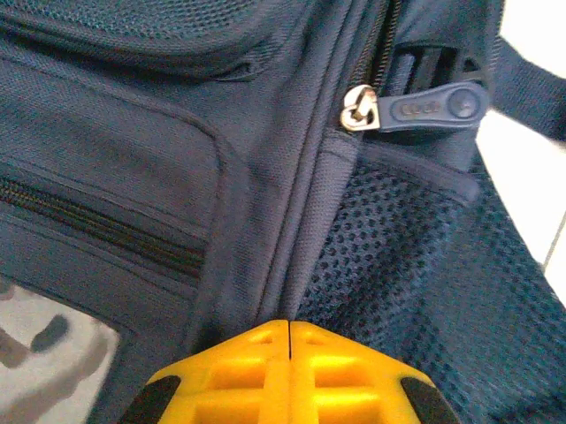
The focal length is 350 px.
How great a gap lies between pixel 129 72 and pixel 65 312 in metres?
0.083

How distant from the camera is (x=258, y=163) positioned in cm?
10.7

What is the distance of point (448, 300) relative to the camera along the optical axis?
0.116 m

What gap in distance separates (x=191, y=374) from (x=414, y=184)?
0.250ft

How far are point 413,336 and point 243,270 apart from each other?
58 mm

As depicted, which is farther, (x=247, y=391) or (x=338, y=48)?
(x=338, y=48)

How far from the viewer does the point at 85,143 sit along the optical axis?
0.107 m

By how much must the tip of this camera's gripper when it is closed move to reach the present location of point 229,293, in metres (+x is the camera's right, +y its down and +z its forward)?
(-0.017, -0.011, 0.009)

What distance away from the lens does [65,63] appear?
4.29 inches

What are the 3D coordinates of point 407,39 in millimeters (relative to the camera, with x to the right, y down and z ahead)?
(40, -56, 111)

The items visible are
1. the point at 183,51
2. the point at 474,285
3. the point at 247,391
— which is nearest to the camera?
the point at 247,391

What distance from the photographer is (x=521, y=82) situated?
14.5 centimetres

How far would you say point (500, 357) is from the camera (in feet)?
0.375

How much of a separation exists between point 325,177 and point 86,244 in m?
0.075

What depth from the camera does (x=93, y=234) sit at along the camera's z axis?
107 mm

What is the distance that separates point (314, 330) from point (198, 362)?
2.9 cm

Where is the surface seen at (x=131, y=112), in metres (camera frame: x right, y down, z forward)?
(-0.046, -0.031, 0.107)

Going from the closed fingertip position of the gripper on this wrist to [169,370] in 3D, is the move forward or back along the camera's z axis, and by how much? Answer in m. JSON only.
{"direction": "back", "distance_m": 0.026}

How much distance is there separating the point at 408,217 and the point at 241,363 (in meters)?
0.060

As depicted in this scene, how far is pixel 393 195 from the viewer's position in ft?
0.333

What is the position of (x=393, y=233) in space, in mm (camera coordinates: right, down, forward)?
(32, 6, 99)

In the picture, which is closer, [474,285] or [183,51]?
[183,51]

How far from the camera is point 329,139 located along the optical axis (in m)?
0.101

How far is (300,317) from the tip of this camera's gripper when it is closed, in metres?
0.008

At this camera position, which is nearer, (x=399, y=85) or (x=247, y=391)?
(x=247, y=391)

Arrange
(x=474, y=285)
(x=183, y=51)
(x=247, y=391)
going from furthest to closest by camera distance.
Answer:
1. (x=474, y=285)
2. (x=183, y=51)
3. (x=247, y=391)

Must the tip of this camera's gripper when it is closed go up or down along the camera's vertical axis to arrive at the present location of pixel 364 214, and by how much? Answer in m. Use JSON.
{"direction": "up", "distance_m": 0.034}
